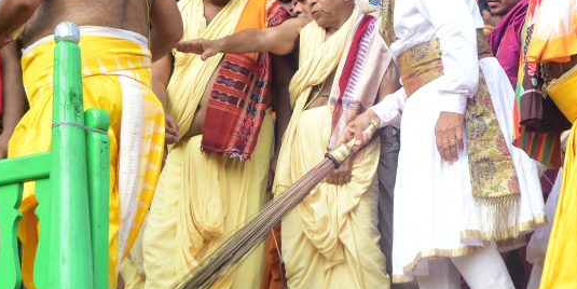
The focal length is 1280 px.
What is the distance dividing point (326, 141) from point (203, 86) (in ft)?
2.49

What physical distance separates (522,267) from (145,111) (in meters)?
2.26

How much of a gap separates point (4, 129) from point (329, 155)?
154 cm

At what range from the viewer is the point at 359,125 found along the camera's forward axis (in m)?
5.99

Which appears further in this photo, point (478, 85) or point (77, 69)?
point (478, 85)

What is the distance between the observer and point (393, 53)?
5.67 m

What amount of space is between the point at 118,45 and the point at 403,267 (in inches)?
57.0

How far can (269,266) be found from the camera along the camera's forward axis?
665 centimetres

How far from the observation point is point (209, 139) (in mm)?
6448

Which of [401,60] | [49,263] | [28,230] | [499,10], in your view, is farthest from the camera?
[499,10]

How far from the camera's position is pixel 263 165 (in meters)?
6.68

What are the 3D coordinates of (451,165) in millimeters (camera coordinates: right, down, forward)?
(676, 87, 5296)

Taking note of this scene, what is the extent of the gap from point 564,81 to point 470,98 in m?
0.47

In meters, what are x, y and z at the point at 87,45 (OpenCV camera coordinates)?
(-0.77, -0.38, 4.90)

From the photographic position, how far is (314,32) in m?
6.63

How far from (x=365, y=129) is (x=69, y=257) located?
8.28ft

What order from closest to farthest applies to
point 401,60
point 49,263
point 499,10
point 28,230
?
1. point 49,263
2. point 28,230
3. point 401,60
4. point 499,10

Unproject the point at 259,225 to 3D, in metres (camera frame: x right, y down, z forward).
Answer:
(-0.13, 0.35, 5.55)

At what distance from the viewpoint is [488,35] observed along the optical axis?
660cm

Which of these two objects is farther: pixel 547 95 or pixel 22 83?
pixel 22 83

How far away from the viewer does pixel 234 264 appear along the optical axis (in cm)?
578

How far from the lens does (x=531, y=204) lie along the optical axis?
524 centimetres
